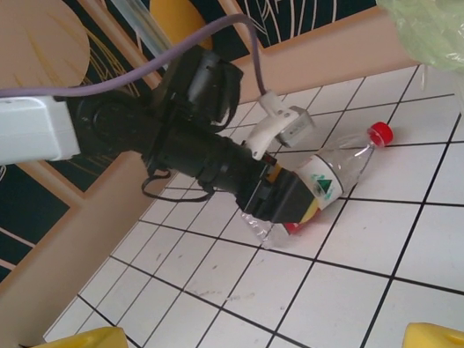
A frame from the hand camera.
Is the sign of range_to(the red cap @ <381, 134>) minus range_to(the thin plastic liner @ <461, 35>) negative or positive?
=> positive
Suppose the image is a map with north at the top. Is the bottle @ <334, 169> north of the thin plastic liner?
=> no
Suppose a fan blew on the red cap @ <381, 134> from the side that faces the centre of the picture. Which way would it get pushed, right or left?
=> right
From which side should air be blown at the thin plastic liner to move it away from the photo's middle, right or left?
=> left
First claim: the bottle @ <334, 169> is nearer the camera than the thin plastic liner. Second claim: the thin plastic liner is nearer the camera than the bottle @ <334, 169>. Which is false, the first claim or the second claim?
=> the first claim
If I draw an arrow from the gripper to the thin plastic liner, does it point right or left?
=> right
